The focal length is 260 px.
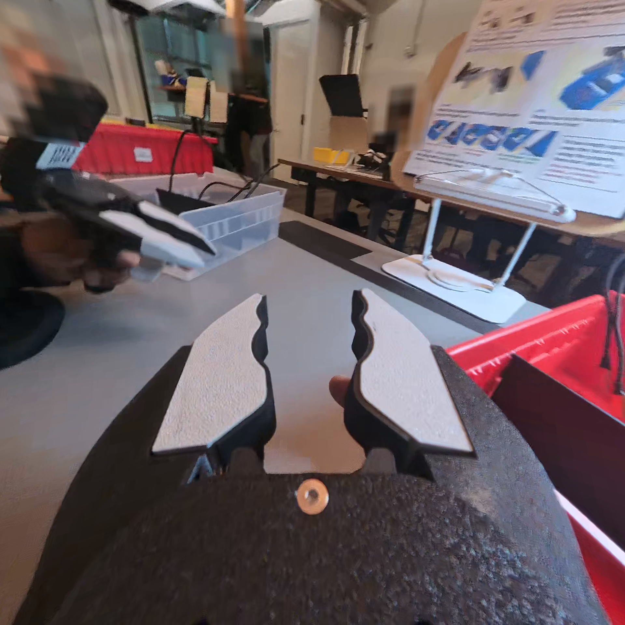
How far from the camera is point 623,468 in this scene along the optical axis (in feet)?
0.528

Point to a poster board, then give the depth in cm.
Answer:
(541, 101), 34.3 cm

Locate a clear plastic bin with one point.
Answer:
(236, 216)

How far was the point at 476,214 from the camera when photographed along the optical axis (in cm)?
150.0

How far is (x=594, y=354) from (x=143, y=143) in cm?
101.3

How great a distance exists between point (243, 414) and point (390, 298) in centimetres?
38.5

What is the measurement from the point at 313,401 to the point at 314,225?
57.4cm

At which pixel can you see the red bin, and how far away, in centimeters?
(541, 341), 22.4 centimeters

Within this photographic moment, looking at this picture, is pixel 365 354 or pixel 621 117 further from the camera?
pixel 621 117

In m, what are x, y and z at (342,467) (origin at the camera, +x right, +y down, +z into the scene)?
(0.023, 0.116, 0.196)

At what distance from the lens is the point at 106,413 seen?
20.9cm

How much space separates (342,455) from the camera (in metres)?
0.203

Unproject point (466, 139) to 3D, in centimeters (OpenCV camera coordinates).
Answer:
(23.3, -26.1, 39.5)

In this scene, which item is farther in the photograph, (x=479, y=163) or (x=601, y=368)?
(x=479, y=163)

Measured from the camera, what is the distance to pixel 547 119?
33.9cm

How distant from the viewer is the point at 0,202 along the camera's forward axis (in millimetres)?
481

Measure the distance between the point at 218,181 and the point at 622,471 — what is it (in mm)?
724

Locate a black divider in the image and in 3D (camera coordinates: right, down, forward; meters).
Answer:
[558,406], at (0.172, 0.065, 0.184)

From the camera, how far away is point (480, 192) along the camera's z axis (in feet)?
1.207

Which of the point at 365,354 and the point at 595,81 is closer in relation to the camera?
the point at 365,354

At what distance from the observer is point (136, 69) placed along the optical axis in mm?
4787
